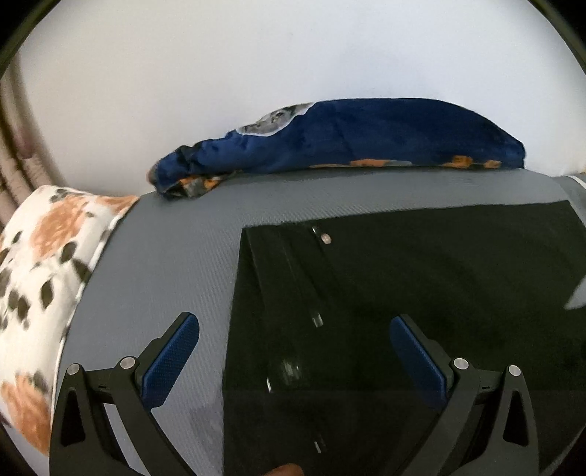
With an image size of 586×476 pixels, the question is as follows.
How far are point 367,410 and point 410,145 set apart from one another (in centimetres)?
36.5

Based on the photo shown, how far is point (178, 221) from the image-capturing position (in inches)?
13.92

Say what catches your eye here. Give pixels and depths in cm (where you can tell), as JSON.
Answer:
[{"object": "grey mat", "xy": [164, 264], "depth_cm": 29.2}, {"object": "floral white-and-orange pillow", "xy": [39, 264]}]

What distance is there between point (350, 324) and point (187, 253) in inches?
9.34

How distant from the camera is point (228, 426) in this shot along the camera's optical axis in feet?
0.458

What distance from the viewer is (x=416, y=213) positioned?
275 mm

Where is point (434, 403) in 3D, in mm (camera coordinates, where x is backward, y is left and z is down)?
(-53, -52, 59)

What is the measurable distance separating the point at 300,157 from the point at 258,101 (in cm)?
15.9

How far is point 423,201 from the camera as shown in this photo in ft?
0.967

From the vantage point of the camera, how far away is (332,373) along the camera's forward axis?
0.158 metres

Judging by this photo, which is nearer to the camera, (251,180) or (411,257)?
(411,257)

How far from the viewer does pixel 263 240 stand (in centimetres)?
25.1

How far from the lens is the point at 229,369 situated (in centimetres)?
17.6

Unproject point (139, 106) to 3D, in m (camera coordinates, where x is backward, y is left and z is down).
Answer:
(-0.358, 0.344, -0.301)

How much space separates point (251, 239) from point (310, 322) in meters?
0.113

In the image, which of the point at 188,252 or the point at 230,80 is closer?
the point at 188,252

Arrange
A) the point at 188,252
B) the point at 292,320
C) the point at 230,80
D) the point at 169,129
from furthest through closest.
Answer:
the point at 169,129 → the point at 230,80 → the point at 188,252 → the point at 292,320

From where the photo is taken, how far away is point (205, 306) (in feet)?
0.776
